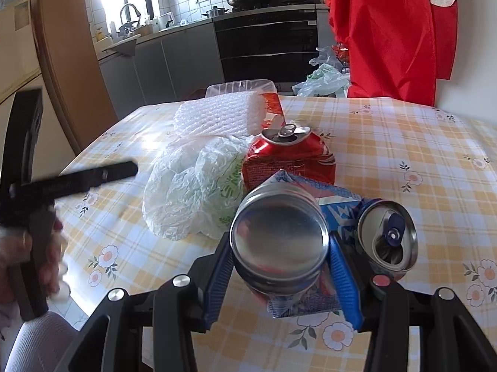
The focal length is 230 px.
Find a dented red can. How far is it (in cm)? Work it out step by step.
Location: (291, 148)
Opposite edges: (245, 159), (330, 152)
Apparent size = sqrt((330 - 245)^2 + (159 - 152)^2) = 85 px
Actual size ≈ 8.6 cm
Depth = focal length * actual size / apparent size = 230 * 8.6 / 85 = 23.3 cm
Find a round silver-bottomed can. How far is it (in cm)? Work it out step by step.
Location: (279, 227)
Opposite edges: (242, 201), (316, 279)
Apparent size = sqrt((316 - 242)^2 + (279 - 201)^2) = 108 px
Actual size ≈ 5.4 cm
Depth = focal length * actual size / apparent size = 230 * 5.4 / 108 = 11.5 cm
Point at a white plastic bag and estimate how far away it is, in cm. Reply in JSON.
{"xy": [194, 187], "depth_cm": 24.4}
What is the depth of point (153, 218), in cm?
23.3
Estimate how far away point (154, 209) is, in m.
0.246
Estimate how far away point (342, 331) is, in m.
0.161
